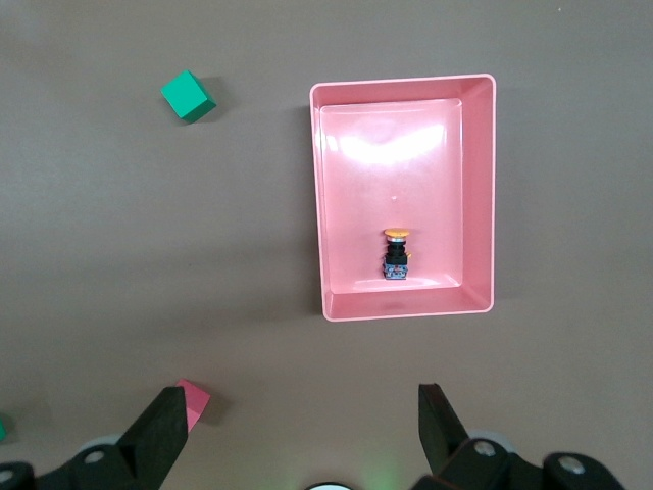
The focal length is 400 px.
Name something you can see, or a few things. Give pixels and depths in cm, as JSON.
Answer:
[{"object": "tray", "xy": [478, 193], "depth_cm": 57.7}]

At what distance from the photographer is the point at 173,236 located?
0.639 meters

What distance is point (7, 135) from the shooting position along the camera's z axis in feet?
1.998

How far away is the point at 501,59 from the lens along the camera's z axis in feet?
1.943

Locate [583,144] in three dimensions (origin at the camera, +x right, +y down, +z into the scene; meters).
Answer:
(0.399, -0.160, 0.614)

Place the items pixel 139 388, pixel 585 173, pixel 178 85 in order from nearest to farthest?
pixel 178 85 < pixel 585 173 < pixel 139 388

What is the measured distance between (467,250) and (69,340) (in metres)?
0.683

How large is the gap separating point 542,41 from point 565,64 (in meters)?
0.051

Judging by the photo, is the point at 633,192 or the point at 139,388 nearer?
the point at 633,192

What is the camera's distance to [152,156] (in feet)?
2.021

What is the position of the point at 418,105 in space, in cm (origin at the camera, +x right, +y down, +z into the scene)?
(13.8, -21.6, 60.4)

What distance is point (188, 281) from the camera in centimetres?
65.2

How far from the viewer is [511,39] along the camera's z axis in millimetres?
587

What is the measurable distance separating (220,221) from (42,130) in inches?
12.09

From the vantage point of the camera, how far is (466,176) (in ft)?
2.007

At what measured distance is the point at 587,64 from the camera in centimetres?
59.3

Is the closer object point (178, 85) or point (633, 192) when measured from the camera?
point (178, 85)

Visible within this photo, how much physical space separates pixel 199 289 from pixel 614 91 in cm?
72.5
